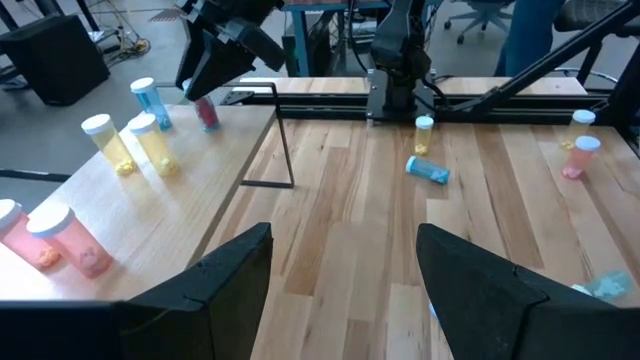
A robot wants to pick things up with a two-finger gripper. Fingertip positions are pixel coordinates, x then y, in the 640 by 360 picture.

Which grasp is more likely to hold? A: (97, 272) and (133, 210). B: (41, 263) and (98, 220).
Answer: B

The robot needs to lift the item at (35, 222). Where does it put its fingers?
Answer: [[38, 265], [103, 220]]

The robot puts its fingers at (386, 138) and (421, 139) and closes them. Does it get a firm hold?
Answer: No

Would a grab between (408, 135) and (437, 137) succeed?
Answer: Yes

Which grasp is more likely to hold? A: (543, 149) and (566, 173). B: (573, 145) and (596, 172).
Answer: B

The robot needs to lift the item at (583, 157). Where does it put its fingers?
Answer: [[562, 155], [596, 160]]

